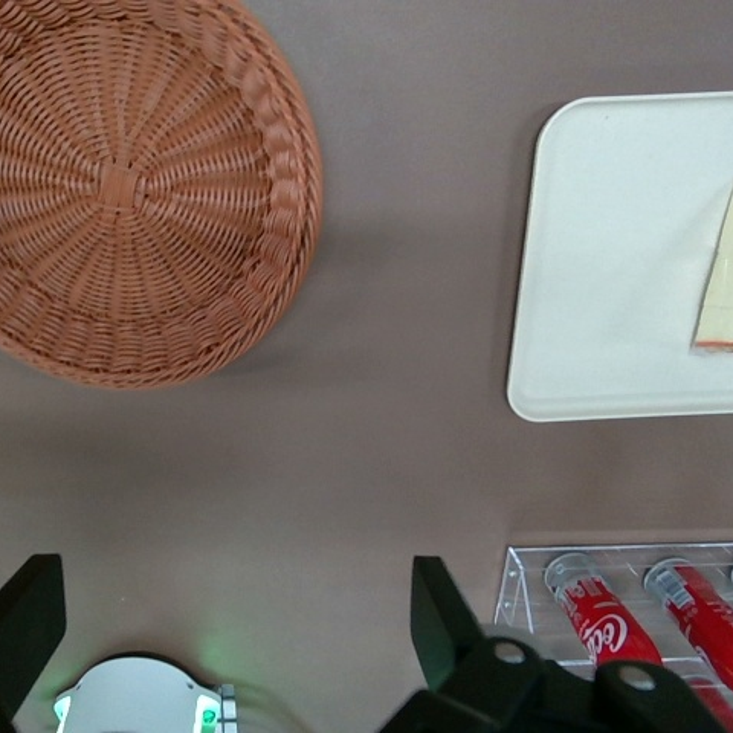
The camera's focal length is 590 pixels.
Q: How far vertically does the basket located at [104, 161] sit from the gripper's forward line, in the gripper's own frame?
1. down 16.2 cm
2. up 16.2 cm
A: 2
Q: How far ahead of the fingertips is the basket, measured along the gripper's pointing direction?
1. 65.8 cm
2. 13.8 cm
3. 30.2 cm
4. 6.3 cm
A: 3
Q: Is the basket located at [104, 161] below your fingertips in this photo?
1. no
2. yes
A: 1
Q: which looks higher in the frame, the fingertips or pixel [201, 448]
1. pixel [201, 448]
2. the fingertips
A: 1
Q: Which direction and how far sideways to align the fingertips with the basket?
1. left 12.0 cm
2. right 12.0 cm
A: 1
